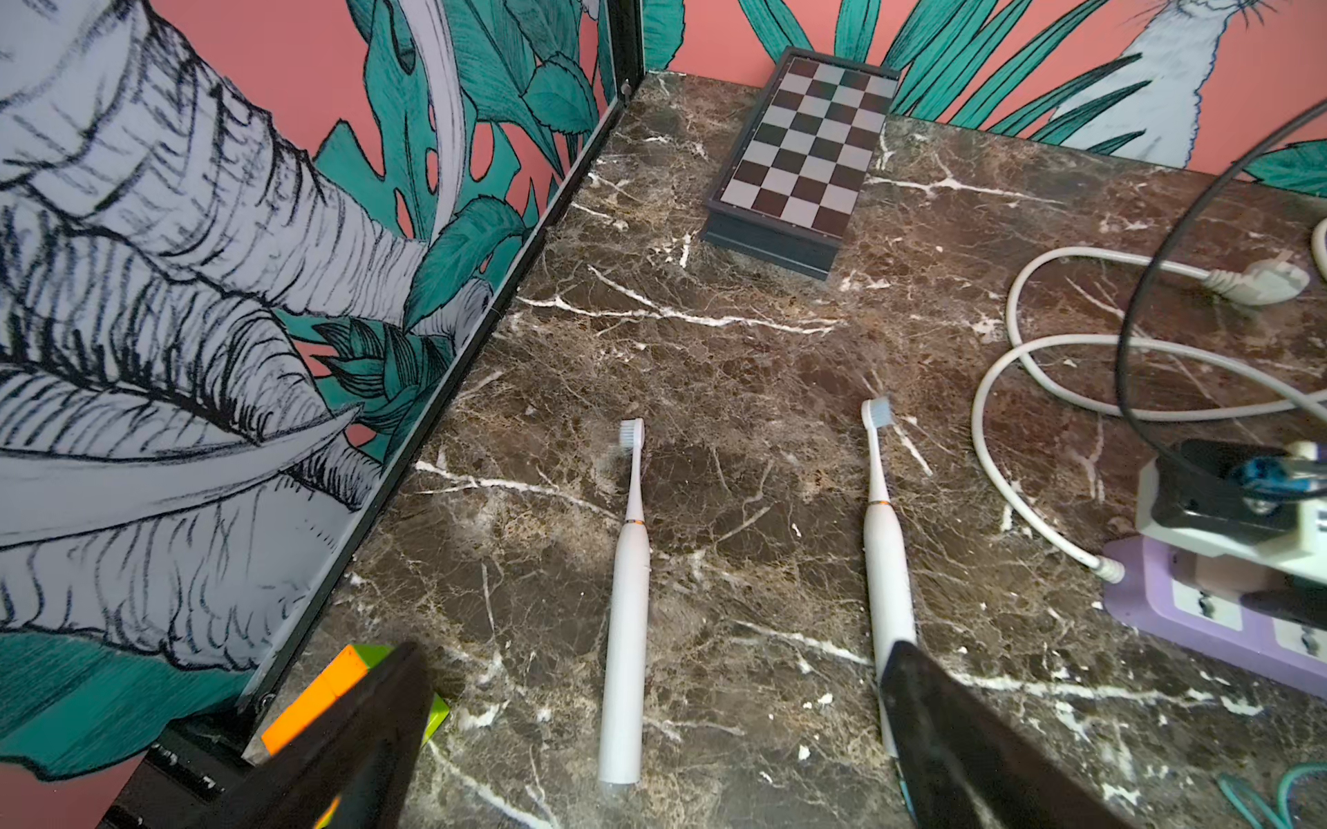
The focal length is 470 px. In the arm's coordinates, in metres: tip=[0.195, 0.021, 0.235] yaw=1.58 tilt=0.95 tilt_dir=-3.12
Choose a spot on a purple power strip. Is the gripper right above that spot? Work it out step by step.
Purple power strip: at (1144, 599)
Spot straight below the gripper: (662, 664)
Gap right in the image ≈ 0.284 m
Gap up in the image ≈ 0.029 m
Image right, in the arm's axes = (cos(yaw), sin(yaw)) = (cos(1.58), sin(1.58)) = (-0.009, 1.000)
Image up, in the arm's axes = (-sin(yaw), cos(yaw)) = (-1.000, -0.009)
Move = gap right * image right + gap up * image up = 0.284 * (-0.009, 1.000) + 0.029 * (-1.000, -0.009) = (-0.032, 0.284) m
New position = tip + move = (0.195, 0.021) + (-0.032, 0.284) = (0.163, 0.305) m
Distance to move = sqrt((-0.032)^2 + 0.284^2) = 0.286 m
Lined up (within 0.02 m)? 0.286 >= 0.02, so no
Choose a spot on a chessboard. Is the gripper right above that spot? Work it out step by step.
Chessboard: at (781, 202)
Spot straight below the gripper: (662, 664)
Gap right in the image ≈ 0.112 m
Gap up in the image ≈ 0.339 m
Image right, in the arm's axes = (cos(yaw), sin(yaw)) = (cos(1.58), sin(1.58)) = (-0.009, 1.000)
Image up, in the arm's axes = (-sin(yaw), cos(yaw)) = (-1.000, -0.009)
Move = gap right * image right + gap up * image up = 0.112 * (-0.009, 1.000) + 0.339 * (-1.000, -0.009) = (-0.340, 0.109) m
New position = tip + move = (0.195, 0.021) + (-0.340, 0.109) = (-0.145, 0.130) m
Distance to move = sqrt((-0.340)^2 + 0.109^2) = 0.357 m
Lined up (within 0.02 m)? 0.357 >= 0.02, so no
